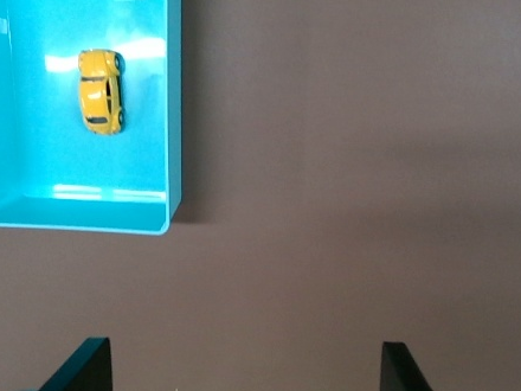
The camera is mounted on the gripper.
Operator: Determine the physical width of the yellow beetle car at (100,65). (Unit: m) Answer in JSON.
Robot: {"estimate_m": 0.047}
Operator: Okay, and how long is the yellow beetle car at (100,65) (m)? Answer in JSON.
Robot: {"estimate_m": 0.104}
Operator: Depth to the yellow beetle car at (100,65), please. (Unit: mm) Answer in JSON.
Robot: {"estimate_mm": 559}
